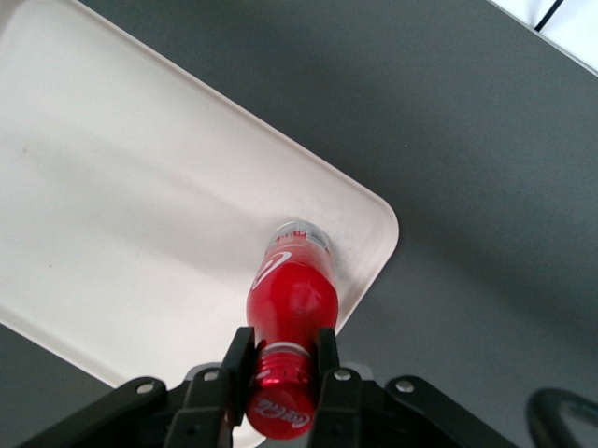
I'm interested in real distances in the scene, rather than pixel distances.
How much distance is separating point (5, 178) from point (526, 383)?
0.502 m

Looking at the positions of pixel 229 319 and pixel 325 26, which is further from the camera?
pixel 229 319

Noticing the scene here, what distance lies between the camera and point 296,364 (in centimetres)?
12.8

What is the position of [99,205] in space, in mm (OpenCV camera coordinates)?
(-177, -16, 309)

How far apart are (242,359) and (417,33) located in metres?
0.293

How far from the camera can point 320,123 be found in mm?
305

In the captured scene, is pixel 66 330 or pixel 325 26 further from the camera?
pixel 66 330

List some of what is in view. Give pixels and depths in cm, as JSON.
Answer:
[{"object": "cream-white tray", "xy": [140, 187], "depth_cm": 30.8}, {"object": "coke bottle", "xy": [291, 299], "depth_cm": 16.6}]

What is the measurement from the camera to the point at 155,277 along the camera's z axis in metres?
0.317

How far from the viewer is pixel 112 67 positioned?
29.7cm

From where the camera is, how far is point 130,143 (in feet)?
0.998

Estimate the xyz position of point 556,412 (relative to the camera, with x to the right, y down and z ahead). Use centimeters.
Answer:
(23.9, 17.8, 33.7)

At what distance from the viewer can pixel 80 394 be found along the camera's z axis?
0.329 metres

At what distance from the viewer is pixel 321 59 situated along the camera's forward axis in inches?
11.76

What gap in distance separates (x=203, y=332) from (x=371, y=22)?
304mm

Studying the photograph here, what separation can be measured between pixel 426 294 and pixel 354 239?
83 mm

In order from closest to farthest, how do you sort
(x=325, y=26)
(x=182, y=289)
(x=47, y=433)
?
(x=47, y=433) < (x=325, y=26) < (x=182, y=289)

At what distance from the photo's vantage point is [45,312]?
31.9 centimetres
